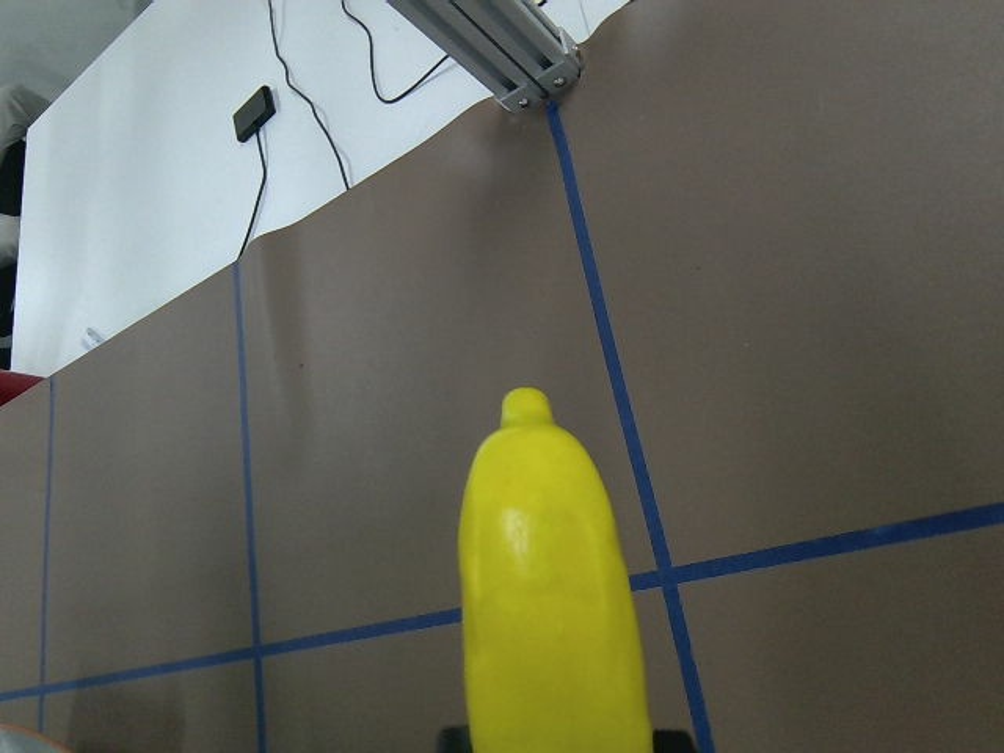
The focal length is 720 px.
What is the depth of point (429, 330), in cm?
60.1
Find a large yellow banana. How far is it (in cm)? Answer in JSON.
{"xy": [552, 647], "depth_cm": 13.3}
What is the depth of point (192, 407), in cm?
77.7
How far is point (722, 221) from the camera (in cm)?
47.2
